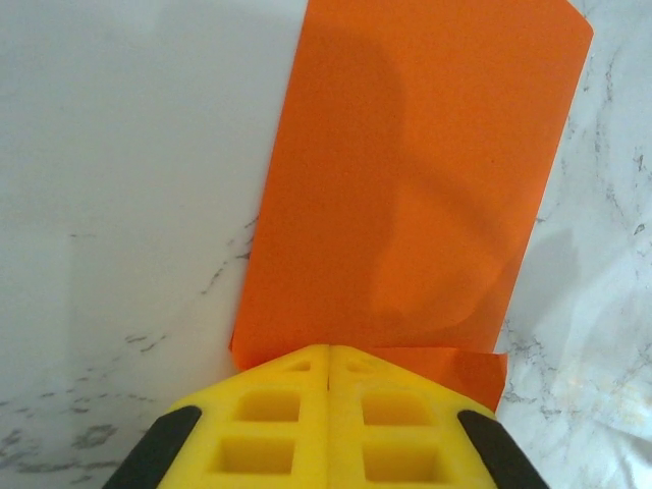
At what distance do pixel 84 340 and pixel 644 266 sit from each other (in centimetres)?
28.6

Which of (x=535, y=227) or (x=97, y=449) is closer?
(x=97, y=449)

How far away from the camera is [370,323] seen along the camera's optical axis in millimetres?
99

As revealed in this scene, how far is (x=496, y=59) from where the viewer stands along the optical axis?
0.10m

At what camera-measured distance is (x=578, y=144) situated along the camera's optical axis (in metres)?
0.15

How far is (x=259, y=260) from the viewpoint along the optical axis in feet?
0.25

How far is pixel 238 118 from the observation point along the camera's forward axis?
6.8cm

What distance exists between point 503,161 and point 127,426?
0.12 metres

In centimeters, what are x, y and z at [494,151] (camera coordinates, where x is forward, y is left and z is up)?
(11.4, -4.9, 2.6)

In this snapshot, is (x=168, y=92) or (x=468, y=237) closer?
(x=168, y=92)

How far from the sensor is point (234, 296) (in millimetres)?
75

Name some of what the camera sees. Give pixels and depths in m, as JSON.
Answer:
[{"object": "marble table", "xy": [122, 204], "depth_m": 0.060}]

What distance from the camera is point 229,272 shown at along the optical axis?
0.07 metres

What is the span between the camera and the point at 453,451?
0.177 ft

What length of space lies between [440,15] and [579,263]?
0.13 m

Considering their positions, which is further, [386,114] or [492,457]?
[386,114]

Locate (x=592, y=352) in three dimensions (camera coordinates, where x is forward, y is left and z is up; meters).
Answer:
(0.214, -0.145, -0.060)

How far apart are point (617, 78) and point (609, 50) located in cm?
1.5
